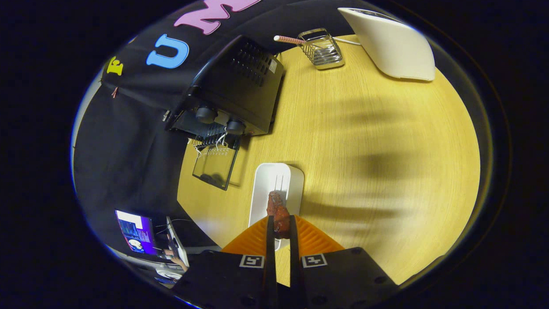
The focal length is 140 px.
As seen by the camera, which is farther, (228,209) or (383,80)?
(228,209)

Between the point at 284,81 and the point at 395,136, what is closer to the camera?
the point at 395,136

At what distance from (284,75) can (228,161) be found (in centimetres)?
32.0

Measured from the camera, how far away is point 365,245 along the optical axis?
12.9 cm

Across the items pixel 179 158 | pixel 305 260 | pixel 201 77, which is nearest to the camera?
pixel 305 260

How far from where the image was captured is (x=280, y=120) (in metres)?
0.308

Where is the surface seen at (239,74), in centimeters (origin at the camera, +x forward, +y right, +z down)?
(22.4, -6.7, -17.1)

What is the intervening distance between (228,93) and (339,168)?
0.733ft

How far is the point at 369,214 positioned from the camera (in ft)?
0.480

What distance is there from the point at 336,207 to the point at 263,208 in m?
0.124

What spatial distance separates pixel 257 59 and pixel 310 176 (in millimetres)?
300

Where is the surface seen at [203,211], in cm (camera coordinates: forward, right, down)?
(45.7, -27.2, 24.4)

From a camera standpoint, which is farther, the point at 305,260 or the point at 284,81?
the point at 284,81

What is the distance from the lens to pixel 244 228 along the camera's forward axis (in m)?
0.294

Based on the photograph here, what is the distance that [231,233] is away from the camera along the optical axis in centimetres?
32.2

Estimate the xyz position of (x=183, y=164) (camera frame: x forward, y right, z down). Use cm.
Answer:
(82.5, -61.2, 6.8)

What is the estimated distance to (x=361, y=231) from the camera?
0.471 feet

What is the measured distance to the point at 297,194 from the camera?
8.21 inches

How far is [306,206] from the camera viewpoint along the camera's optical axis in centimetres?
21.4

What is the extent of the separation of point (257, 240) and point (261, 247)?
10mm

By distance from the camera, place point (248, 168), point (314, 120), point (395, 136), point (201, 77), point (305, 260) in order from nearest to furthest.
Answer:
1. point (305, 260)
2. point (395, 136)
3. point (201, 77)
4. point (314, 120)
5. point (248, 168)

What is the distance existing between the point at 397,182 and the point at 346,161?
0.084m

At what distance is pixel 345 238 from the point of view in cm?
15.5
